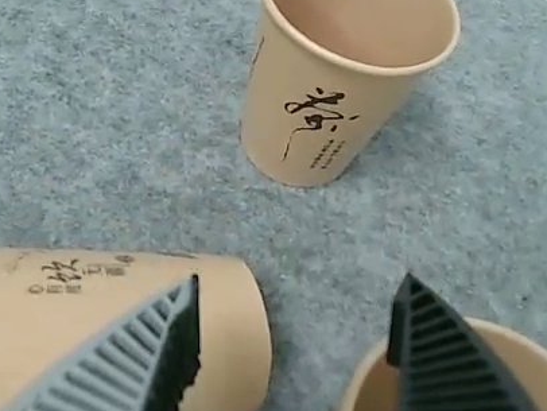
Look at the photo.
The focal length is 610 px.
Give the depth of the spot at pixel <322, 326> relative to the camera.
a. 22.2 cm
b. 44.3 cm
a

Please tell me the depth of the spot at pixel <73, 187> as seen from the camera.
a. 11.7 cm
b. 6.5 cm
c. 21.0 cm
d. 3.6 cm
c

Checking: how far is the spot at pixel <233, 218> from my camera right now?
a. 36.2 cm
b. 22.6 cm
b

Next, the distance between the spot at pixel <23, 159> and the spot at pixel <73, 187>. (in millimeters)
20 mm

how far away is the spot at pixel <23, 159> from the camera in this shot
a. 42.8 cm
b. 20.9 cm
b

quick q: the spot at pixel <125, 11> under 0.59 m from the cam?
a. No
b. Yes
b

